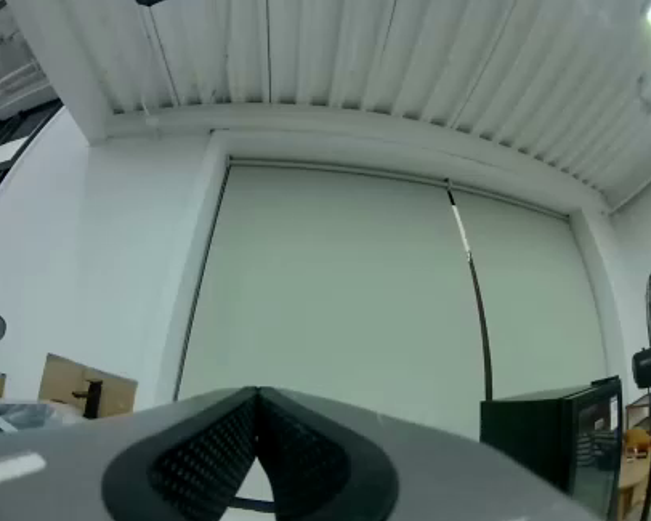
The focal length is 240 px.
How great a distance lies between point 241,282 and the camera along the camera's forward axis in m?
1.277

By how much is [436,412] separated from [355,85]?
2082 mm

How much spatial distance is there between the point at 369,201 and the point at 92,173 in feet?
6.765

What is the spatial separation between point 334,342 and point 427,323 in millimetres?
563

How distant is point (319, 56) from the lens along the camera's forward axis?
1.355 m

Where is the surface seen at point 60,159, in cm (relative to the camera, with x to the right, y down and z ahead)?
(-221.9, -95.8, 121.6)

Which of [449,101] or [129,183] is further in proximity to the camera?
[449,101]

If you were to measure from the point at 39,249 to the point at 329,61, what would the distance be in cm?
231.9

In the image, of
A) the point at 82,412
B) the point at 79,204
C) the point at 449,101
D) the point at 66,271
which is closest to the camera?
the point at 82,412

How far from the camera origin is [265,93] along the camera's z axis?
4.987 feet

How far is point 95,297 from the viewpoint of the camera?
0.872 meters

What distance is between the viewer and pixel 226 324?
1.162 metres

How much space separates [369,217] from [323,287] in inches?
23.74

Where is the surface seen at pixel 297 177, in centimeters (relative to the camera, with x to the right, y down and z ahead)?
(-18.4, -59.9, 169.5)

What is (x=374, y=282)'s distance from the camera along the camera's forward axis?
1.430 metres

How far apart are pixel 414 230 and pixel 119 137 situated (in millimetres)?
2408

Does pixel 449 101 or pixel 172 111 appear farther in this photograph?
pixel 449 101

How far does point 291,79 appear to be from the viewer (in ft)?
4.823

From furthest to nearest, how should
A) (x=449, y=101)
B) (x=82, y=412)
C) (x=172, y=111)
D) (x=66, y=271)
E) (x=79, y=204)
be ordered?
(x=449, y=101), (x=172, y=111), (x=79, y=204), (x=66, y=271), (x=82, y=412)

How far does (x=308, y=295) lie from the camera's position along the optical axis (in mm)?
1320

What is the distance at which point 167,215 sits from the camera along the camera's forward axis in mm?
1164

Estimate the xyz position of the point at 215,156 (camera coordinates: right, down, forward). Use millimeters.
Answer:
(-691, -705, 1414)

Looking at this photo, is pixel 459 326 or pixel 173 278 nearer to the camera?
pixel 173 278
